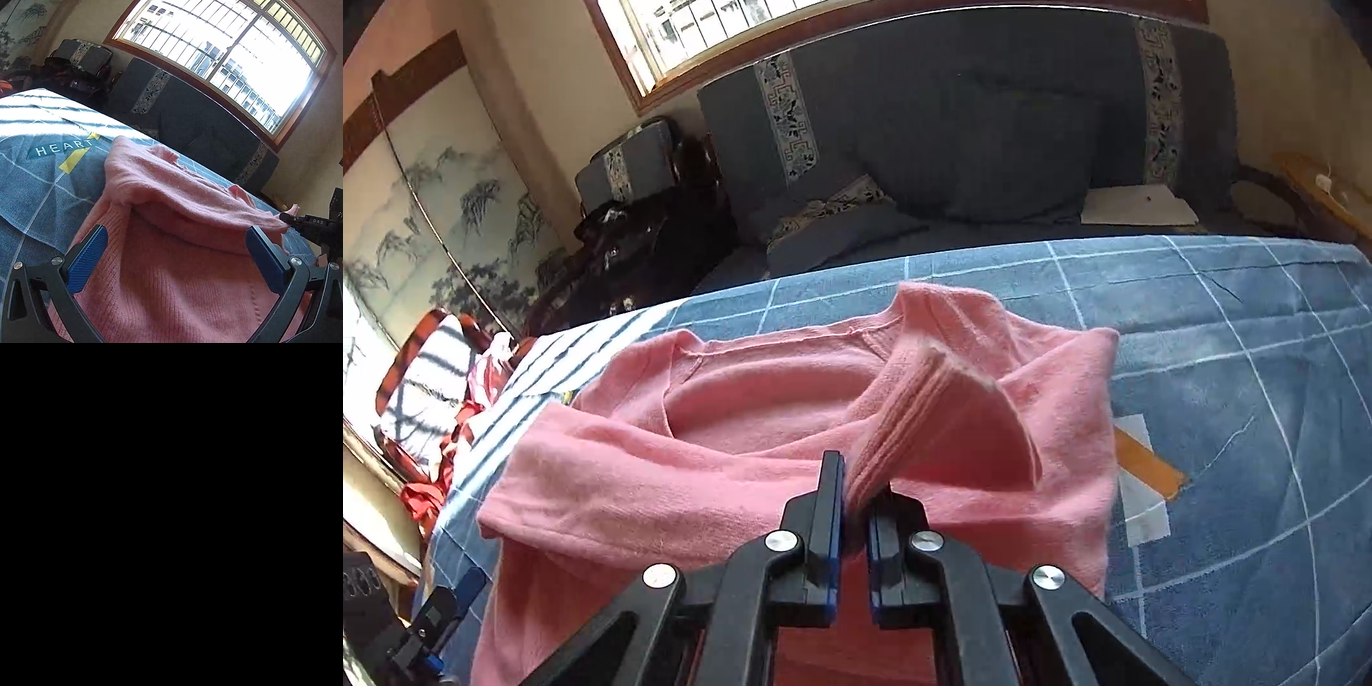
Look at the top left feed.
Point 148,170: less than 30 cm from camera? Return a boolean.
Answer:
True
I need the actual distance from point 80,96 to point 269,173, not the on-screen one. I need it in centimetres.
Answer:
160.4
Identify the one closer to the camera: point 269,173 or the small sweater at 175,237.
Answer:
small sweater at 175,237
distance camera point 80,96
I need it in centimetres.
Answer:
62.4
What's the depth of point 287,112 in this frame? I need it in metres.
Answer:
1.424
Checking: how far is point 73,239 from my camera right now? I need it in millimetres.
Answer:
121
